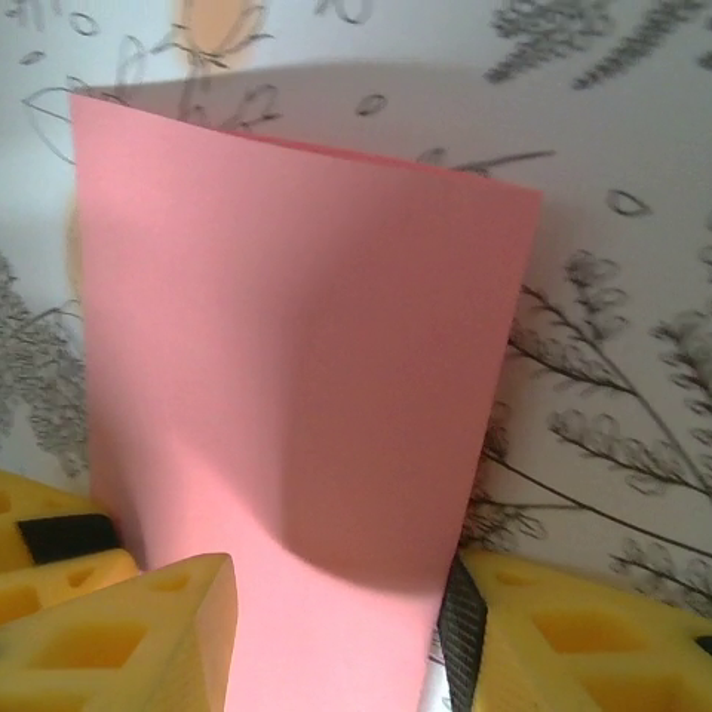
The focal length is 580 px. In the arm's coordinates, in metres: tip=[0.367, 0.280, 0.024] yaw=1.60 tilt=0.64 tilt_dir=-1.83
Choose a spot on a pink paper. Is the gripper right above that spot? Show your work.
Pink paper: at (301, 304)
Where the gripper would land: (354, 564)
Gap right in the image ≈ -0.008 m
Gap up in the image ≈ 0.043 m
Image right, in the arm's axes = (cos(yaw), sin(yaw)) = (cos(1.60), sin(1.60)) = (-0.029, 1.000)
Image up, in the arm's axes = (-sin(yaw), cos(yaw)) = (-1.000, -0.029)
Move = gap right × image right + gap up × image up = -0.008 × (-0.029, 1.000) + 0.043 × (-1.000, -0.029) = (-0.043, -0.009) m
New position = tip + move = (0.367, 0.280) + (-0.043, -0.009) = (0.324, 0.271) m
Distance to move = √((-0.043)² + (-0.009)²) = 0.044 m
Lined up (within 0.02 m)? 0.044 ≥ 0.02, so no
